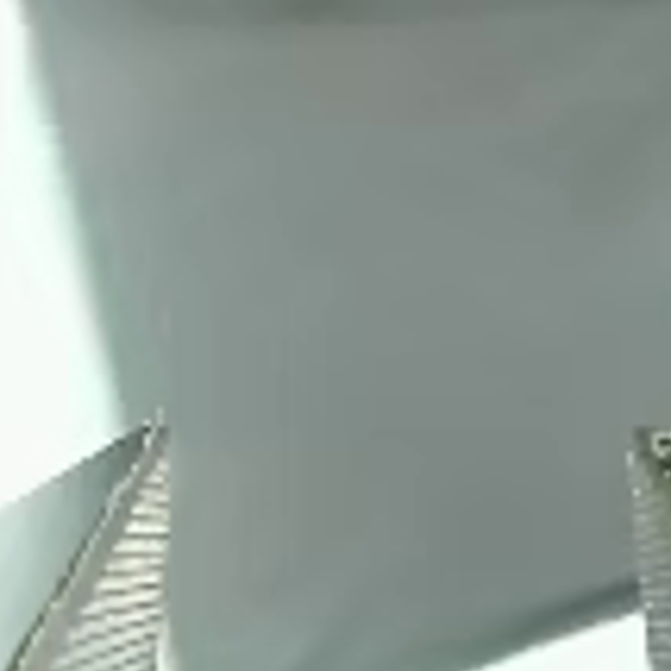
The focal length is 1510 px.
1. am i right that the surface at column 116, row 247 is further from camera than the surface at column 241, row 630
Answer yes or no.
No
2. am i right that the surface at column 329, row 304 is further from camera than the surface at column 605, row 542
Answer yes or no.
No
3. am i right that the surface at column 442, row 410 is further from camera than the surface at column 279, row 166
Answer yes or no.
Yes
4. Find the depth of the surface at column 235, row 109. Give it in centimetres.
About 26.9 cm
